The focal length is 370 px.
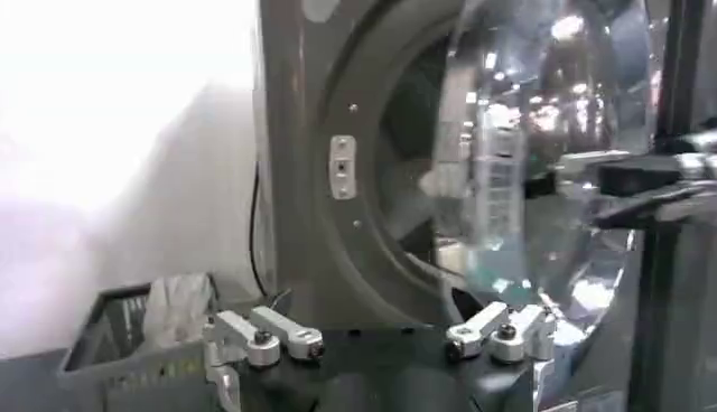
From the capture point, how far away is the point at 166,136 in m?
1.209

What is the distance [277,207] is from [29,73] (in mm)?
1064

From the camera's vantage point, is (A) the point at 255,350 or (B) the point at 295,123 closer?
(A) the point at 255,350

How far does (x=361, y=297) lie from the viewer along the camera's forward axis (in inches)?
19.88

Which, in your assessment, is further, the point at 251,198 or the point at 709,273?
the point at 251,198

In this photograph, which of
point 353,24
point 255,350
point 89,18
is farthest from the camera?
point 89,18

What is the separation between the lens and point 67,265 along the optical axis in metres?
1.147

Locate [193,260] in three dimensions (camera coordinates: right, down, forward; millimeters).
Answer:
(-571, 189, 1292)

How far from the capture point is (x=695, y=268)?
2.293 feet

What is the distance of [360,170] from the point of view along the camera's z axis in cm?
47.7

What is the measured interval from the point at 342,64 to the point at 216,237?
1.027 m

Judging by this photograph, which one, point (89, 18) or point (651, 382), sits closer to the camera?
point (651, 382)

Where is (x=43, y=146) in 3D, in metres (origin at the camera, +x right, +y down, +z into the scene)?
(-0.921, -0.177, 1.080)

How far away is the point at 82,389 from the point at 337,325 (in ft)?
1.705

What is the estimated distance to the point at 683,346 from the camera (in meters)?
0.725

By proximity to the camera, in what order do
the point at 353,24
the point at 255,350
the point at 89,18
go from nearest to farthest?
the point at 255,350, the point at 353,24, the point at 89,18

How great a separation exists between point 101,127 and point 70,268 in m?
0.453

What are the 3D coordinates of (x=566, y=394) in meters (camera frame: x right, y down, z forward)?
(0.372, 0.333, 0.649)

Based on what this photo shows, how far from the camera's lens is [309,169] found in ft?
1.526

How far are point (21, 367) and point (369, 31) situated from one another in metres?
1.360

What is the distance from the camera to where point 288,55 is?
1.453ft

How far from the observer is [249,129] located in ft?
4.229

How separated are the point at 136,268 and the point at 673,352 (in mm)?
1457
